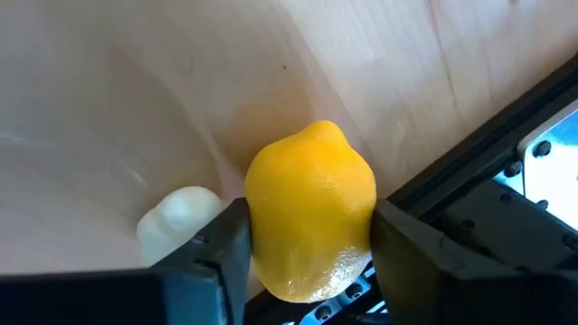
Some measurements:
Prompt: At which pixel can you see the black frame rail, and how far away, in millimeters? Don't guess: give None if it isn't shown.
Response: 488,171, 142 mm

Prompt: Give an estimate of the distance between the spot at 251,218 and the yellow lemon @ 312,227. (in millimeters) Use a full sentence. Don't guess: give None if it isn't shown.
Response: The straight-line distance between the spot at 251,218 and the yellow lemon @ 312,227 is 20 mm.

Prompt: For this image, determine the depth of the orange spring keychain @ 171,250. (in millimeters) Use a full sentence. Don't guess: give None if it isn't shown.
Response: None

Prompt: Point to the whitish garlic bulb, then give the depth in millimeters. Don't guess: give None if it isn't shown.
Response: 181,221, 105 mm

